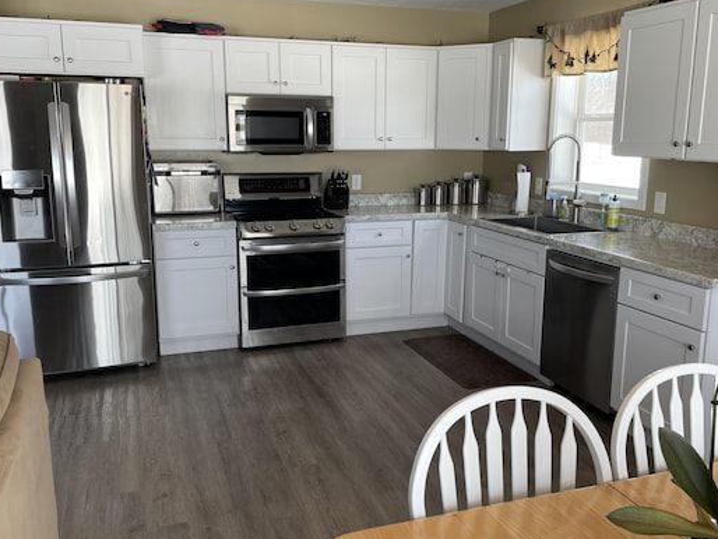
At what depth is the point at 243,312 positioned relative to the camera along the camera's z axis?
446 centimetres

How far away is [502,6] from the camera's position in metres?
5.04

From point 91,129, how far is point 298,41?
162cm

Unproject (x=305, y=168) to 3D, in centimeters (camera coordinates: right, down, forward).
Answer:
(-42, -79, 505)

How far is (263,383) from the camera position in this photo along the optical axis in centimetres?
398

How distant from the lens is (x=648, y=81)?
3254 mm

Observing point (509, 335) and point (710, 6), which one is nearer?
point (710, 6)

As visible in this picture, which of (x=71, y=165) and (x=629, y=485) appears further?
(x=71, y=165)

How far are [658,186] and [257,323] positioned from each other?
270 centimetres

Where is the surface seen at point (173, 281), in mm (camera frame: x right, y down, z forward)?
(-1232, 78, 4314)

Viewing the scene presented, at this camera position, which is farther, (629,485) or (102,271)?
(102,271)

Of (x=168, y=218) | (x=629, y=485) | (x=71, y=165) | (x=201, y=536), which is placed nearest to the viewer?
(x=629, y=485)

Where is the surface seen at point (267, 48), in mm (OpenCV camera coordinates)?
(-646, -1565, 4535)

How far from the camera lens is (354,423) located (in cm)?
342

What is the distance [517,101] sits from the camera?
4.58 meters

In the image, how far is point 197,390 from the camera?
152 inches

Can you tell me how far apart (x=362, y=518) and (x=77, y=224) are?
8.08ft

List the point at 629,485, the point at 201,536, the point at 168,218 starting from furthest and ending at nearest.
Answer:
the point at 168,218
the point at 201,536
the point at 629,485

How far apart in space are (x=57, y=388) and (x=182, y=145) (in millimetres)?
1775

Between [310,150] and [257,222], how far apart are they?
0.73 meters

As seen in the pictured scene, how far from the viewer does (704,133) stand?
297cm

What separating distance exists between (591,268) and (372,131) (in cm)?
219

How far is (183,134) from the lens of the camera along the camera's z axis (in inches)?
176
